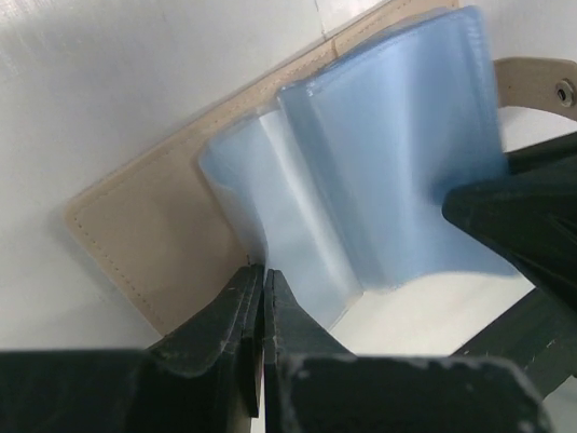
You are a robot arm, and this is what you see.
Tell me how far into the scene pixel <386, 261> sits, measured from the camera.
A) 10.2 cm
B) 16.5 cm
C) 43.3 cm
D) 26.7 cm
B
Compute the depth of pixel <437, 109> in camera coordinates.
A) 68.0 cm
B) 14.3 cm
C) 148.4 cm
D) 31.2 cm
B
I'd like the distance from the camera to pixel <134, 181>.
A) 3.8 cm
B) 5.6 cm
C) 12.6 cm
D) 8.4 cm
C
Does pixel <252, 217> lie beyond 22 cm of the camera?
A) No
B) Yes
A
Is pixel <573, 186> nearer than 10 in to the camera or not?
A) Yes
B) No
A
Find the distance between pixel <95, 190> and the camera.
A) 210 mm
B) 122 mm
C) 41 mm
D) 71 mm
B
